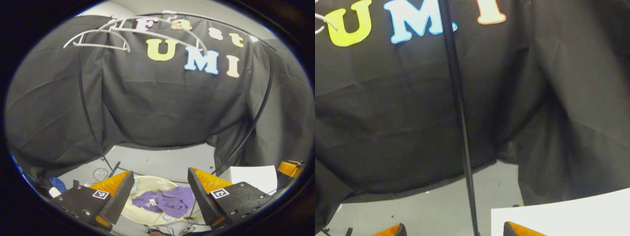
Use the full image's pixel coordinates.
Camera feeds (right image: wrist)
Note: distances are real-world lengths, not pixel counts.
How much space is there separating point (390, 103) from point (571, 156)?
1.002 metres

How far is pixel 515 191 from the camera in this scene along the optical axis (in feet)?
4.259

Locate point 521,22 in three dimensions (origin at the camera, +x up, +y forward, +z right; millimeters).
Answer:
(642, 1027, 298)

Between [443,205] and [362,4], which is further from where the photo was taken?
[443,205]

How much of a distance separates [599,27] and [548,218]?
758 millimetres

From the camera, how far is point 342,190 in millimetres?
1179

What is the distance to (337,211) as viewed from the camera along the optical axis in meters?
1.158

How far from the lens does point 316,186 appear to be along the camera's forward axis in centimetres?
105.9

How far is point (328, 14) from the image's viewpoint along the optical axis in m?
0.761

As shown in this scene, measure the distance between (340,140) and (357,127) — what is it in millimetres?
171

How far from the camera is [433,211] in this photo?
3.916 ft

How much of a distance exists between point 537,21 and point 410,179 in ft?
4.687

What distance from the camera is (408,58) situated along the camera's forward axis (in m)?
0.999

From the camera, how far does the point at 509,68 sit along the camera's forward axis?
1.139m

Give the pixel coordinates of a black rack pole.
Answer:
(458, 114)

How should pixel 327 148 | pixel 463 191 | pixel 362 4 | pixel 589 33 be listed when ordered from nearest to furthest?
pixel 589 33 → pixel 362 4 → pixel 327 148 → pixel 463 191

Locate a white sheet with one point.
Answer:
(581, 231)

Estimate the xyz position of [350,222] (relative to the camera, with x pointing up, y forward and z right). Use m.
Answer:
(-0.871, 1.069, -0.897)

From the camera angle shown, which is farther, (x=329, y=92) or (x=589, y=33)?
(x=329, y=92)
